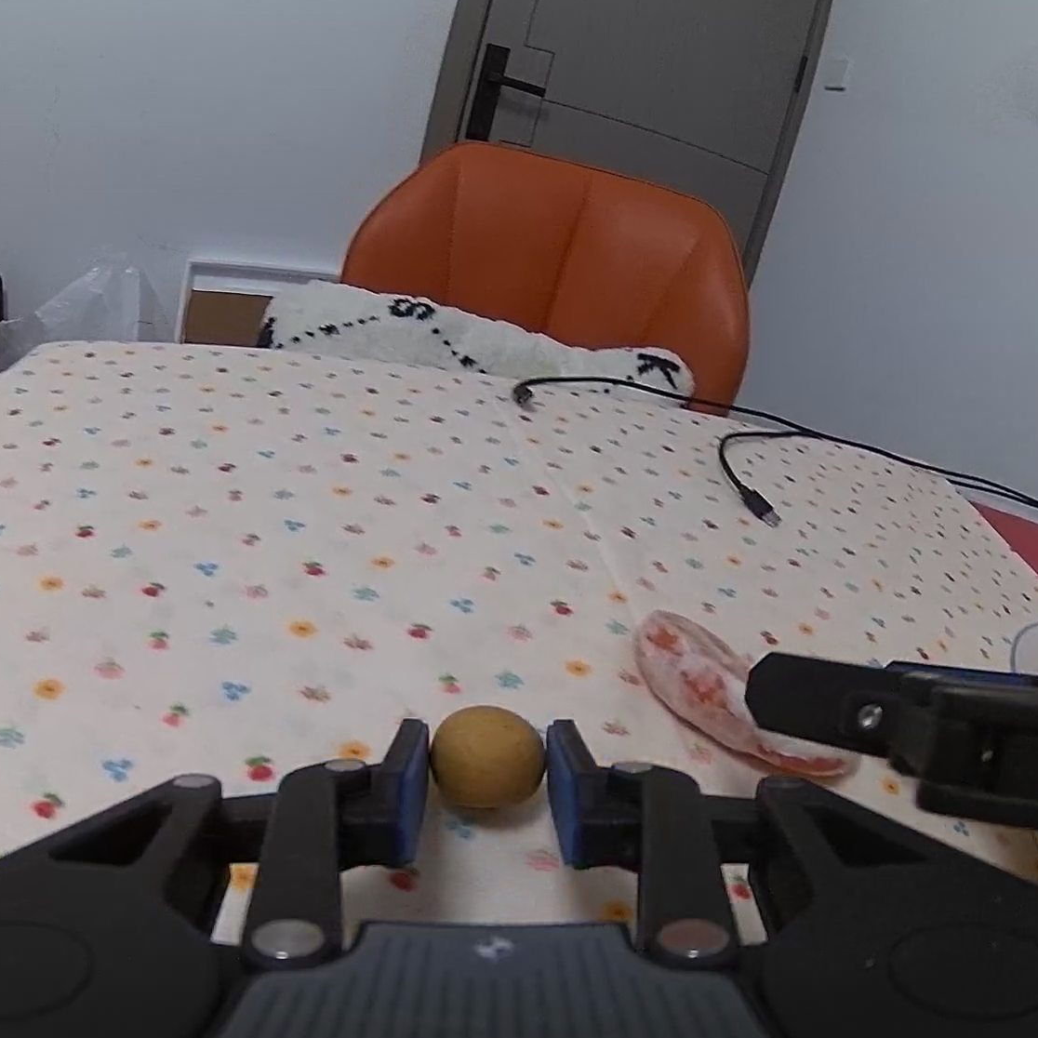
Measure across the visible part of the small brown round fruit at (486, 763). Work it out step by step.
True span: about 2.5 cm
Edges: (486, 705), (486, 812)
Span in pixels = 812 - 705 = 107 px
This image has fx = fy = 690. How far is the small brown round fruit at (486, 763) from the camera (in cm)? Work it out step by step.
Depth = focal length * true span / span in pixels = 690 * 2.5 / 107 = 16.1 cm
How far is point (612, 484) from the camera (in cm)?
34.3
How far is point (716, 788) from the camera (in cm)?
19.1
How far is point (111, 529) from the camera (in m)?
0.225
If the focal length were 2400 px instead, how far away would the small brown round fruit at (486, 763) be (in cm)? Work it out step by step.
Depth = focal length * true span / span in pixels = 2400 * 2.5 / 107 = 56.1 cm
